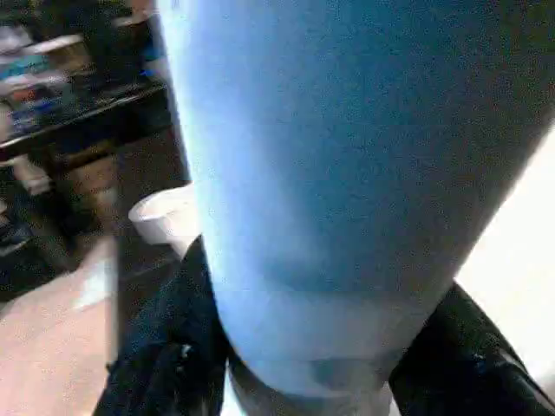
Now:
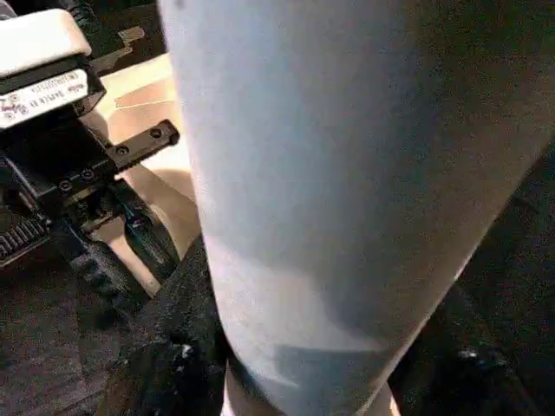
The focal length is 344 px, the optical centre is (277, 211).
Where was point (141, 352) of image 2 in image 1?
on the gripper
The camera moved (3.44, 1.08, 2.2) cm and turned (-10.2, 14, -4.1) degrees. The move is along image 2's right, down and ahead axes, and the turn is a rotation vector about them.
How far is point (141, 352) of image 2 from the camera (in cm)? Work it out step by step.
Match in image 1: it moves with the camera, so can't triangulate
Depth ≈ 6.6 cm
